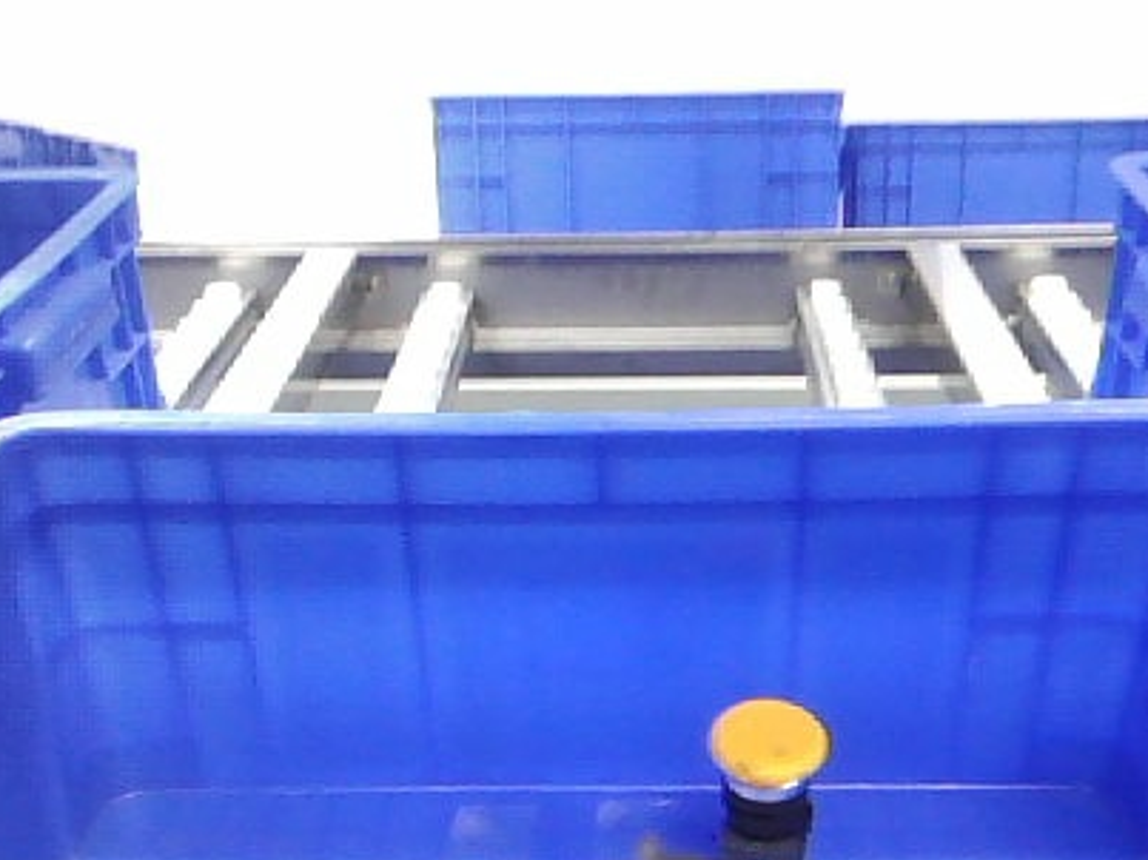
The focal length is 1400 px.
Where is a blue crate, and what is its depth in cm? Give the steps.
Location: (528, 163)
Edge pixels: (437, 166), (836, 161)
Apparent size = sqrt((836 - 437)^2 + (166 - 161)^2) = 399 px
Actual size ≈ 41.3 cm
Depth = focal length * actual size / apparent size = 1400 * 41.3 / 399 = 144.9 cm
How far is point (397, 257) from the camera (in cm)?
113.0
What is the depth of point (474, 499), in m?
0.49
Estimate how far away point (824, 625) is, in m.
0.52
